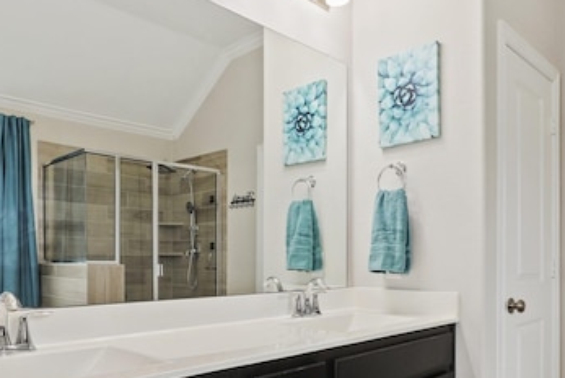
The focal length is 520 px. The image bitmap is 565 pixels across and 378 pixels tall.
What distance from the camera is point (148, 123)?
70.8 inches

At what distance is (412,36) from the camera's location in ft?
7.57

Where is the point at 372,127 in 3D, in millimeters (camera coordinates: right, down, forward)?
(415, -272, 2404)

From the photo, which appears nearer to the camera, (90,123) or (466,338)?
(90,123)

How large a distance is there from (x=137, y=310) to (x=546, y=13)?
2.33 m

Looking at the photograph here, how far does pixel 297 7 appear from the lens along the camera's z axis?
92.3 inches

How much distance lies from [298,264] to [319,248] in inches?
5.5

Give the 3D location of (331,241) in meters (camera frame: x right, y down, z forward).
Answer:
(0.23, 0.24, 2.34)

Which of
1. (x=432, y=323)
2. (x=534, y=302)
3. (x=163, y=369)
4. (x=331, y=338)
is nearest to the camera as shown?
(x=163, y=369)

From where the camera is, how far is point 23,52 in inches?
61.0

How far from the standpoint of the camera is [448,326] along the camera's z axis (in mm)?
1956

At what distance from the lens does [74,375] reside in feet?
4.46

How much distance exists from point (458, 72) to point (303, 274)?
104 cm

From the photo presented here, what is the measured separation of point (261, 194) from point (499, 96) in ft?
3.43

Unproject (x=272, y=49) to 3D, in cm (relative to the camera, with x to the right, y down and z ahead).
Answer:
(-3, -56, 223)

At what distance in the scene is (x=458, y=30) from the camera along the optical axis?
7.01 feet

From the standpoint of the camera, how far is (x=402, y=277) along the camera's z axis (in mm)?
2195

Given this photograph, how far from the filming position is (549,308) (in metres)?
2.42

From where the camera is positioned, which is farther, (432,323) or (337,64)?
(337,64)

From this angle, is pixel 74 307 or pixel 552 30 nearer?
pixel 74 307

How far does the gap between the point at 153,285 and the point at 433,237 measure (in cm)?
112

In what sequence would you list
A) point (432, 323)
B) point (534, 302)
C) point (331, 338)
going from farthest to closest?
point (534, 302) → point (432, 323) → point (331, 338)

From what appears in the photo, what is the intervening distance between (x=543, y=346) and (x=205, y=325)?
63.5 inches
